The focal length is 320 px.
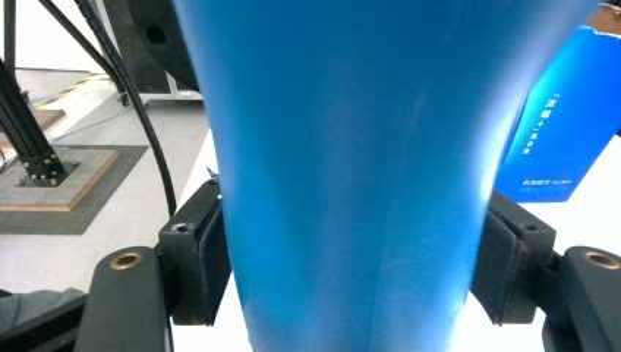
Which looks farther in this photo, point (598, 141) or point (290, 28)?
point (598, 141)

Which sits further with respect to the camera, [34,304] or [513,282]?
[34,304]

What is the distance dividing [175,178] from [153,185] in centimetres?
9.4

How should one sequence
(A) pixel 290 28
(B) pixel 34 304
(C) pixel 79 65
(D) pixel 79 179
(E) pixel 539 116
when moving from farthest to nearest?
(C) pixel 79 65, (D) pixel 79 179, (B) pixel 34 304, (E) pixel 539 116, (A) pixel 290 28

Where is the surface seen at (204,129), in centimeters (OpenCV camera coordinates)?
(-58.4, -25.3, 176.0)

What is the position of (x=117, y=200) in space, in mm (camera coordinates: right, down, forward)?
(-784, 101, 1293)

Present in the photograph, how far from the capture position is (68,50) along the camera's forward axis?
2276mm

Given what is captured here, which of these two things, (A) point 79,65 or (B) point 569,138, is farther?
(A) point 79,65

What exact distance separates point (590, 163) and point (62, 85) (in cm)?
284.2

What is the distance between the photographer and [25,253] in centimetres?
107.9

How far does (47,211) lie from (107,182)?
23.3 centimetres

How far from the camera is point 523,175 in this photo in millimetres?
289

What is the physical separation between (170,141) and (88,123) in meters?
0.54

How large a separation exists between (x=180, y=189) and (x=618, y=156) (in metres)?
1.33

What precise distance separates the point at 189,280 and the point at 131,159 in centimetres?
168.3

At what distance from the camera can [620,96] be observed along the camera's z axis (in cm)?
24.7

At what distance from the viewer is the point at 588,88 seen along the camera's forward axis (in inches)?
9.46

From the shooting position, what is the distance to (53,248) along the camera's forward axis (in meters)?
1.09

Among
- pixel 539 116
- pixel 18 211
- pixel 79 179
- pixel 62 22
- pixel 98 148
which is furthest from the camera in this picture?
pixel 62 22

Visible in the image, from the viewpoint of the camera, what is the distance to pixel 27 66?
7.827 ft

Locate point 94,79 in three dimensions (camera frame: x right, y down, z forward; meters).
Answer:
(-1.574, -0.698, 2.308)

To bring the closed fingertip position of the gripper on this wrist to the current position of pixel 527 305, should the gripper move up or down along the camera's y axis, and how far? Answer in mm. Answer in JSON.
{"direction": "down", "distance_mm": 23}

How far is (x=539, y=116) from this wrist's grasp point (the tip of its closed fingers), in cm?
23.0

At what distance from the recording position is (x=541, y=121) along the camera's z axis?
25.5 cm

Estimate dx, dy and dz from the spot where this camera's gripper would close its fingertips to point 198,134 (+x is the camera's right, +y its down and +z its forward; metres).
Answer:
(-0.612, -0.230, 1.608)

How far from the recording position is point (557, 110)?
250 mm

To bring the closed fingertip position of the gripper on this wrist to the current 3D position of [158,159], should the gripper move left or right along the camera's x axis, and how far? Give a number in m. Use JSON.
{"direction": "left", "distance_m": 0.203}
